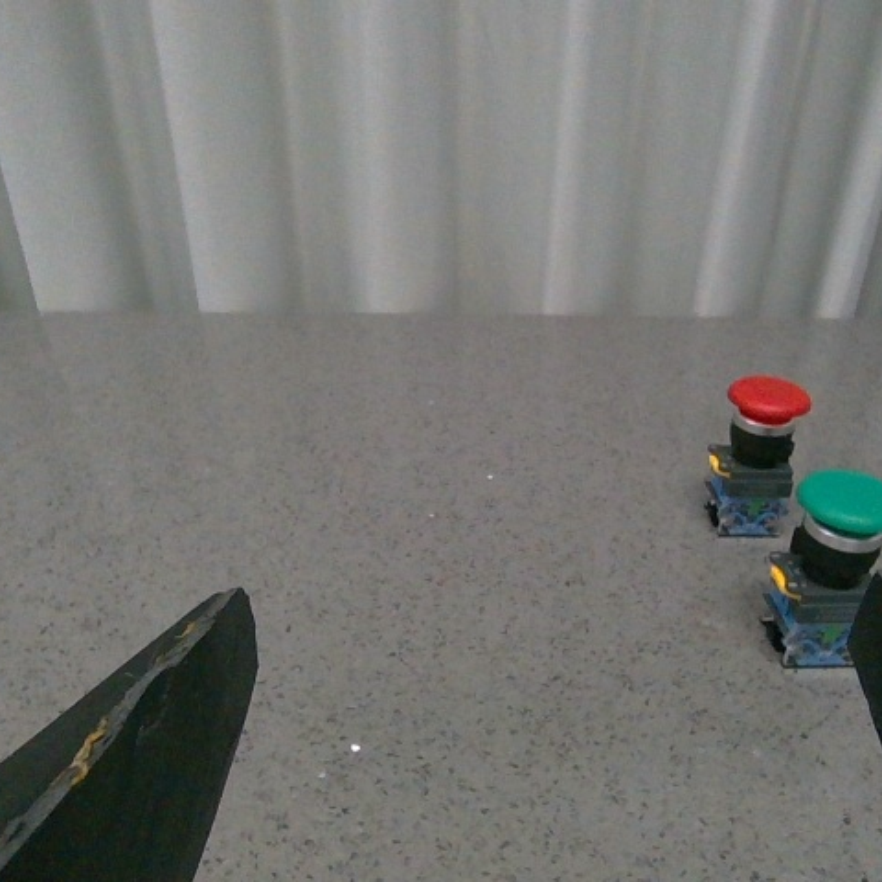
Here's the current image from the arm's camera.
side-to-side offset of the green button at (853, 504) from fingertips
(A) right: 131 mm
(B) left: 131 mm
A
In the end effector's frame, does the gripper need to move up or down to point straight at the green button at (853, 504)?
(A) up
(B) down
B
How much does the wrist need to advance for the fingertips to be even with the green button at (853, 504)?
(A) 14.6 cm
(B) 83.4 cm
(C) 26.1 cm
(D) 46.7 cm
A
